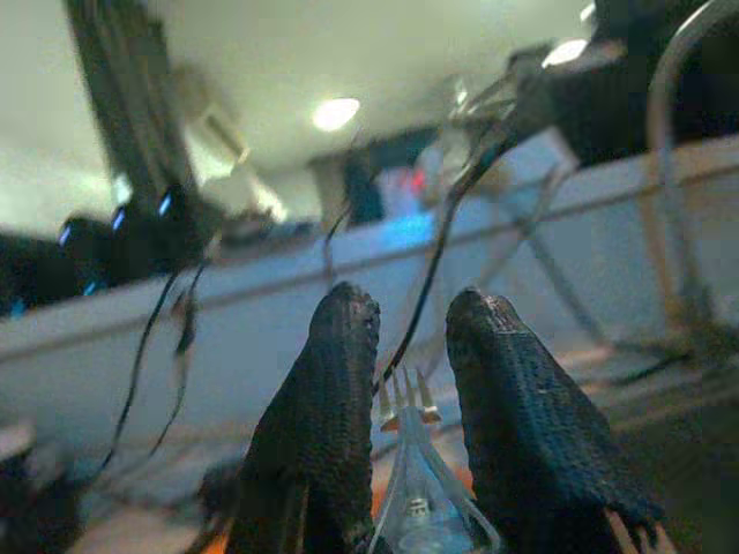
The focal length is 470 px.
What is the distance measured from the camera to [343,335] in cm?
8.3

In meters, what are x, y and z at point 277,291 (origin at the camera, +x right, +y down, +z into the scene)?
(-0.104, 0.014, 0.509)

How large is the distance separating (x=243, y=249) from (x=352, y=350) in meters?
0.410

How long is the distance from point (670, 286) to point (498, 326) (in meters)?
0.527

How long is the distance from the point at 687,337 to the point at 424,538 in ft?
1.712

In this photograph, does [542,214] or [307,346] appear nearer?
[307,346]

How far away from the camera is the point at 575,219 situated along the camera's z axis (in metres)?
0.523

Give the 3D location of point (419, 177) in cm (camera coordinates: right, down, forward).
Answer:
(5.2, -11.2, 51.7)

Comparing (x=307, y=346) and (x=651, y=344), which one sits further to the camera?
(x=651, y=344)

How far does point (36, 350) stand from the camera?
1.635 ft

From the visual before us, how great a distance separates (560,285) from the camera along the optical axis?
0.527m

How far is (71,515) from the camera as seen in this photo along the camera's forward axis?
0.461 metres

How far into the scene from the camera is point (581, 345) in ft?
1.749

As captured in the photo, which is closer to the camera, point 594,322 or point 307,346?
point 307,346

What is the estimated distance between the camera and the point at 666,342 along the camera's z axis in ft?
1.679

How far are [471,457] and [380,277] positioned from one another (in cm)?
43.2

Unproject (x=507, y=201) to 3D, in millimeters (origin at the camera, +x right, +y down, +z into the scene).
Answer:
(144, -83, 500)

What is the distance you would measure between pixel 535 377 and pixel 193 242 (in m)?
0.492

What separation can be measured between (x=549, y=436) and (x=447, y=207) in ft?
1.487

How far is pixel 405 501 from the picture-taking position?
7.1cm

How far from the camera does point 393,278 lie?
1.675 ft
